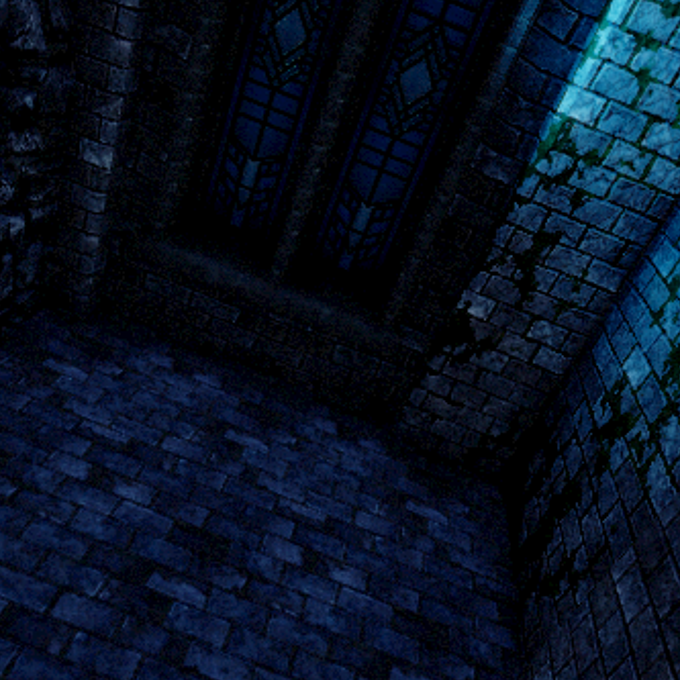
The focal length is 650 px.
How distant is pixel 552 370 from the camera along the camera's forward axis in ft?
16.9

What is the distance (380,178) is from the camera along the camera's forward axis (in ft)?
17.5

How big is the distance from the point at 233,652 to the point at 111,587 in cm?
77

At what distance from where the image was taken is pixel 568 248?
471 centimetres

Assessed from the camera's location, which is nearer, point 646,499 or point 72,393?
point 646,499

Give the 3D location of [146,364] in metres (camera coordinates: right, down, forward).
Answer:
(-1.62, 0.21, 5.35)

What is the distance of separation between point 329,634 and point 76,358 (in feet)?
9.51

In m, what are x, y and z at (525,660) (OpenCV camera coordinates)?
(1.17, 2.04, 4.09)

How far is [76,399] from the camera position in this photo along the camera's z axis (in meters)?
4.70

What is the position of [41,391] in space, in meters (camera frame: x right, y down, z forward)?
(-2.18, 0.38, 4.64)

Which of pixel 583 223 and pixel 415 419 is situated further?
pixel 415 419

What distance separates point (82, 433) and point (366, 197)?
2.87 m

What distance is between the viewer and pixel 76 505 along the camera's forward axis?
3901 millimetres

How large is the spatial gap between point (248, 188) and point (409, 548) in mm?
3158

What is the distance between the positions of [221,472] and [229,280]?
1.63 meters

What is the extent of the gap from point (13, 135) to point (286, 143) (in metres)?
2.01

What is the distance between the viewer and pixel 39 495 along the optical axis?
12.7 ft

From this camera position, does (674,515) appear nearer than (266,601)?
Yes

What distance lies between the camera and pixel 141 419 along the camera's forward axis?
477cm

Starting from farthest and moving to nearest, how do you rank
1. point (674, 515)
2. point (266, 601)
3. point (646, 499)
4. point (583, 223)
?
point (583, 223), point (266, 601), point (646, 499), point (674, 515)

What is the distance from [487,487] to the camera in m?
5.60

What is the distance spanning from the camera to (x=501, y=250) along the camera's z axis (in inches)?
188

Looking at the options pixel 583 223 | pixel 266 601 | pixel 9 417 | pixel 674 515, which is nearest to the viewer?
pixel 674 515
